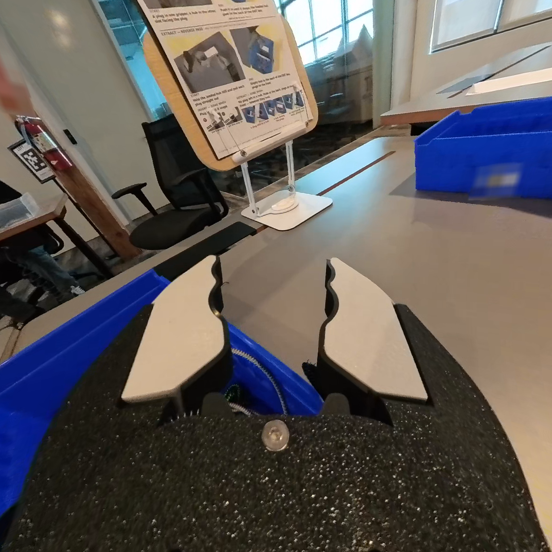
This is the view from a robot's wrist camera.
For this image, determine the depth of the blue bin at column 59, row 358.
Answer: 10.6 inches
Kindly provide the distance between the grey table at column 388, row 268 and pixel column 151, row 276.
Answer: 13.4 inches
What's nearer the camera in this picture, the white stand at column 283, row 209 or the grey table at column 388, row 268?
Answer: The grey table
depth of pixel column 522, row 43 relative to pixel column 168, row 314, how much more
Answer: 97.8 inches
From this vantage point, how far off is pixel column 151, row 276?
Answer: 12.5 inches
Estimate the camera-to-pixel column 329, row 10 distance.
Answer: 147.7 inches
